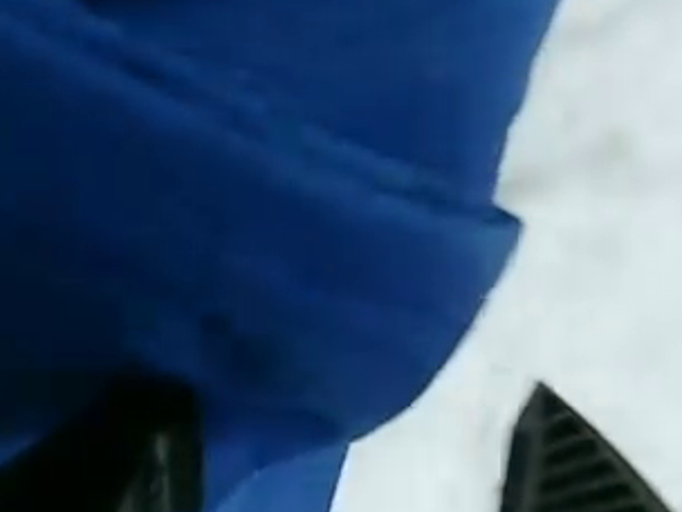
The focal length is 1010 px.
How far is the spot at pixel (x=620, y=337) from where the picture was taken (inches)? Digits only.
5.8
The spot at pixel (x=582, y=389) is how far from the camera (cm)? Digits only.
14.9
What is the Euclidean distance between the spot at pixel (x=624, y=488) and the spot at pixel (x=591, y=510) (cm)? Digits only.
0.6
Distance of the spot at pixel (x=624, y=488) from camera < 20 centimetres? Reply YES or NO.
YES.
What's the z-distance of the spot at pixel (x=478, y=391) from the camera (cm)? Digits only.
14.8
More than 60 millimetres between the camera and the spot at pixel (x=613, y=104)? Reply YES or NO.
YES.
